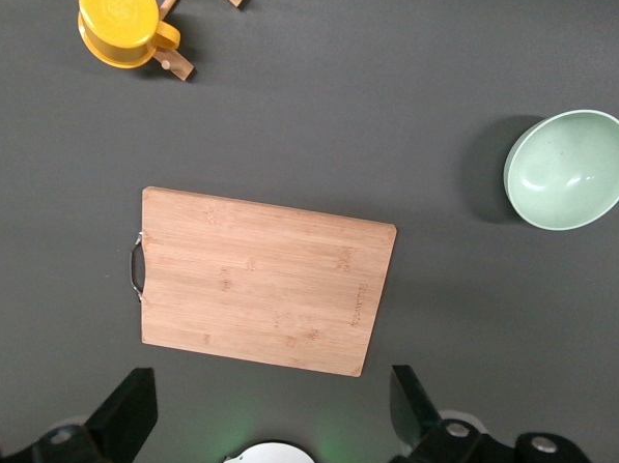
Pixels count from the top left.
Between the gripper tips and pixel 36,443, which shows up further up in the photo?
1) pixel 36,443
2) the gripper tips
2
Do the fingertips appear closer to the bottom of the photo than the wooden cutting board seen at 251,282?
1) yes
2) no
1
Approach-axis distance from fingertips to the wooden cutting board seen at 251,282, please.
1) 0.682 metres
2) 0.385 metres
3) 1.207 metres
2
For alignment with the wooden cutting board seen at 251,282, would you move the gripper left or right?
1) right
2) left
2
